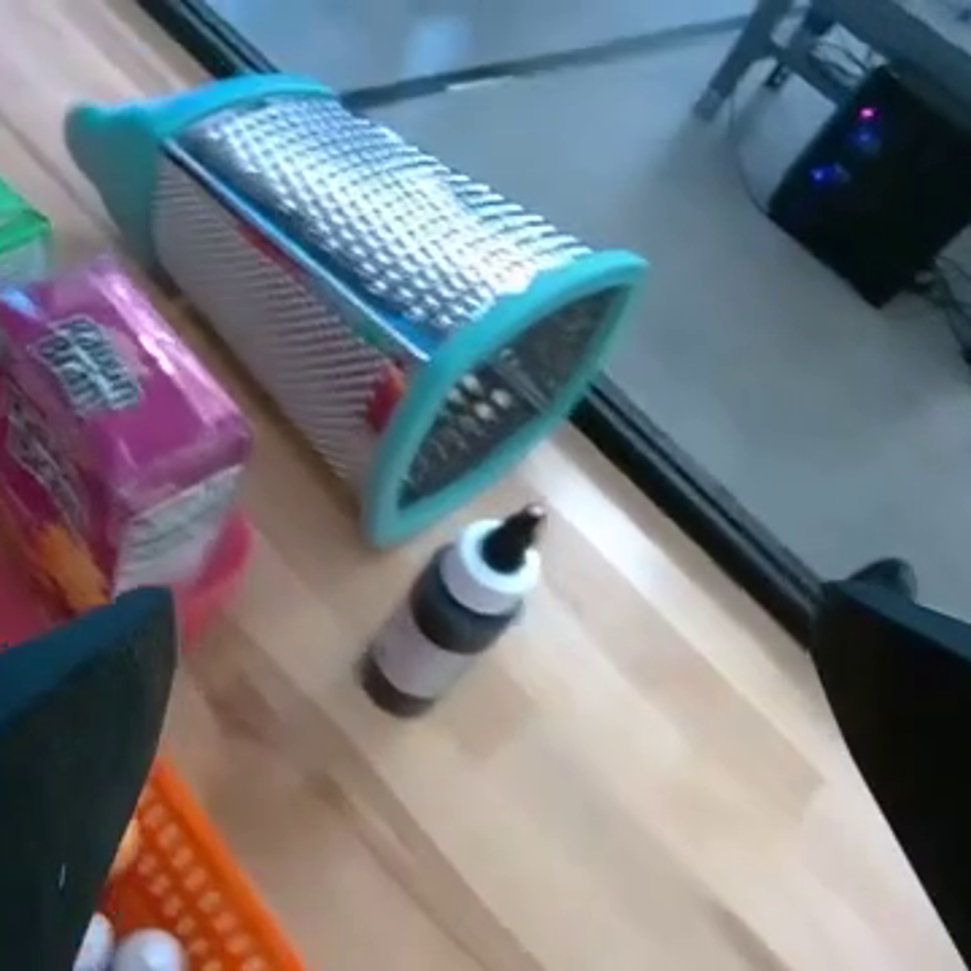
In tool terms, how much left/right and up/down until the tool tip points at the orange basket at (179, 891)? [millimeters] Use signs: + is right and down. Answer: (-82, +136)
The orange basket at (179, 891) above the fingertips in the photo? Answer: no
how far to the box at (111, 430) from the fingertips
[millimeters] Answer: 142
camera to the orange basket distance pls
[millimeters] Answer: 241
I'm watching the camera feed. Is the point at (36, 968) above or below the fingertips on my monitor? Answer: below
